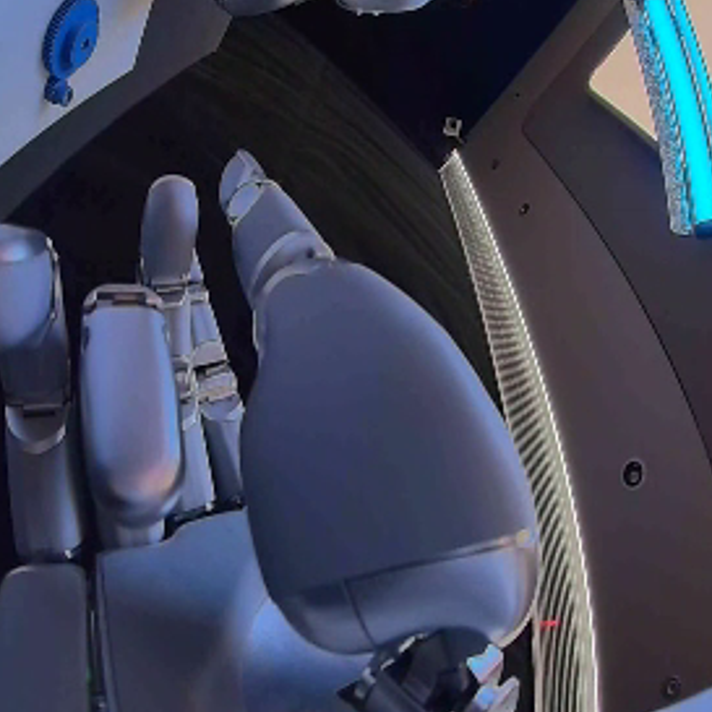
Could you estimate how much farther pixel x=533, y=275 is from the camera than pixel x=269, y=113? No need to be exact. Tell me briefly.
Compared with pixel x=269, y=113, pixel x=533, y=275 is farther from the lens by 0.6m.
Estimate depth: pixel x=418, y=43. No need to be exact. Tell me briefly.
In this image, the depth of pixel x=418, y=43 is roughly 2.4m.
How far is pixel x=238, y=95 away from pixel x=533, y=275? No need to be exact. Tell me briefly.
Straight-line distance, pixel x=238, y=95 to pixel x=533, y=275: 1.8m.
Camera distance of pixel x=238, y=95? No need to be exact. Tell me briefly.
In camera coordinates, pixel x=238, y=95 has a depth of 1.2m.
